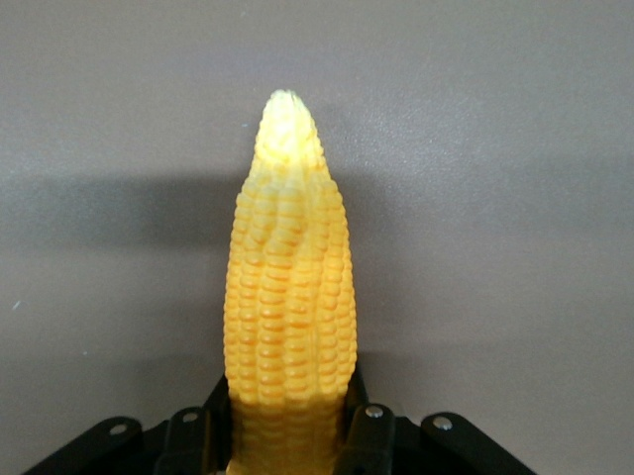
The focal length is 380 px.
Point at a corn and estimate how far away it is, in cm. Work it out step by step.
Position in the image: (289, 299)
Edge pixels: (227, 283), (352, 283)
Apparent size = 352 - 227 = 125 px
Actual size ~ 4.1 cm
Depth = focal length * actual size / apparent size = 380 * 4.1 / 125 = 12.5 cm
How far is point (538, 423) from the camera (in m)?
0.16
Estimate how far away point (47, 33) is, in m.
0.14
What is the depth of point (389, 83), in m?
0.14
